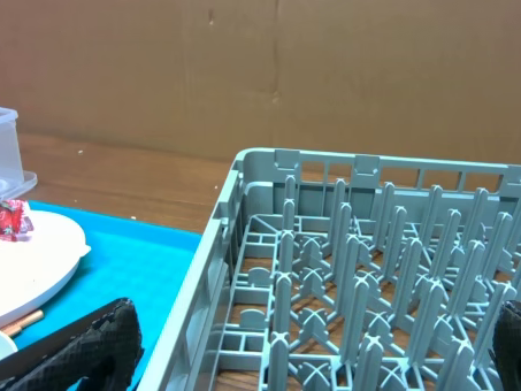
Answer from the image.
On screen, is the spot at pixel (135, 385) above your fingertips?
no
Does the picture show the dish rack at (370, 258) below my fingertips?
no
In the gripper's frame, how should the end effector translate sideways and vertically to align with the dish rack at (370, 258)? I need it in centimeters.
right: 5.7 cm / down: 16.6 cm
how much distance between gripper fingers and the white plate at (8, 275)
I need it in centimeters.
38.1 cm
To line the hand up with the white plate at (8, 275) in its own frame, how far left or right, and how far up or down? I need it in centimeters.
left: 28.6 cm / down: 15.0 cm
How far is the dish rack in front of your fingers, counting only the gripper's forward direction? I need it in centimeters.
25.5 cm
